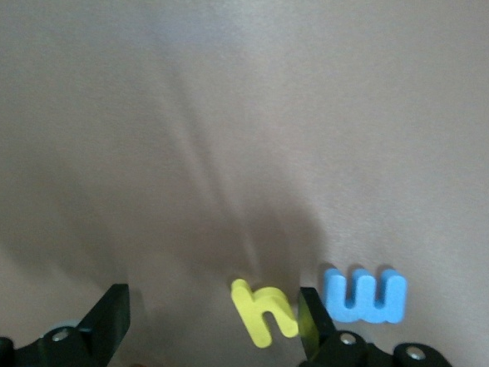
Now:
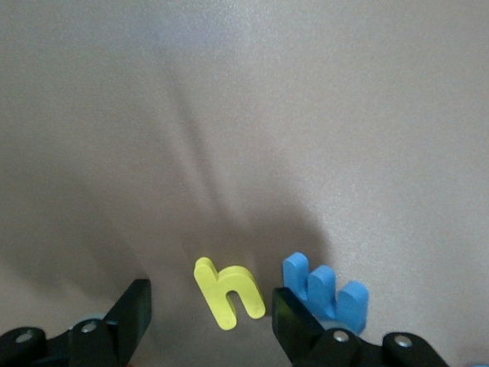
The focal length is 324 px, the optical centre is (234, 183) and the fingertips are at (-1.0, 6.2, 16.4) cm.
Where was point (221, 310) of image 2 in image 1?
[257, 329]
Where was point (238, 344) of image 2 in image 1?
[272, 360]
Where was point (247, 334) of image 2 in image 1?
[280, 352]
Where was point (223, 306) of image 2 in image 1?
[258, 326]
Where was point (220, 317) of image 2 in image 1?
[256, 336]
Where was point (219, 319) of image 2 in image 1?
[255, 337]
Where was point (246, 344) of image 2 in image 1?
[279, 360]
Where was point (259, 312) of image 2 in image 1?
[292, 331]
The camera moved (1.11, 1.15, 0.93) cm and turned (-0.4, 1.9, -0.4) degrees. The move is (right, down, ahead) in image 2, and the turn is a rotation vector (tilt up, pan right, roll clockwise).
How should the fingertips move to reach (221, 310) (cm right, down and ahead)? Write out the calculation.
Match in image 1: (257, 329)
Lens distortion: small
Without the rotation = (257, 329) rotated by (0.4, -1.9, 0.4) degrees = (245, 326)
Parallax in x = 245 - 221 = 24 px
Pixels from centre = 245 - 234 = 11 px
Depth = (focal length * move right - pixels from centre * move ahead) / parallax = (324 * 1.11 - 11 * 0.93) / 24 = (359.64 - 10.23) / 24 = 349.41 / 24 = 14.6 cm
Right of the camera = (x - centre x) * depth / focal length = (221 - 234) * 14.6 / 324 = -0.6 cm
Down from the camera = (y - centre y) * depth / focal length = (310 - 183) * 14.6 / 324 = 5.7 cm
Offset = (right, down, depth) - fingertips = (-0.6, 5.7, 14.6) - (-1.0, 6.2, 16.4) = (0.4, -0.5, -1.8) cm
Would closing now pinch that exact spot? yes
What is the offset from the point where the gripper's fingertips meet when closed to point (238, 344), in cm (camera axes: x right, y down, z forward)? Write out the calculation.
Match in image 1: (272, 360)
Lens distortion: small
Without the rotation = (272, 360) rotated by (0.4, -1.9, 0.4) degrees = (260, 357)
Parallax in x = 260 - 238 = 22 px
Pixels from centre = 260 - 234 = 26 px
Depth = (focal length * move right - pixels from centre * move ahead) / parallax = (324 * 1.11 - 26 * 0.93) / 22 = (359.64 - 24.18) / 22 = 335.46 / 22 = 15.2 cm
Right of the camera = (x - centre x) * depth / focal length = (238 - 234) * 15.2 / 324 = 0.2 cm
Down from the camera = (y - centre y) * depth / focal length = (344 - 183) * 15.2 / 324 = 7.6 cm
Offset = (right, down, depth) - fingertips = (0.2, 7.6, 15.2) - (-1.0, 6.2, 16.4) = (1.2, 1.4, -1.2) cm
Would closing now pinch that exact spot? maybe
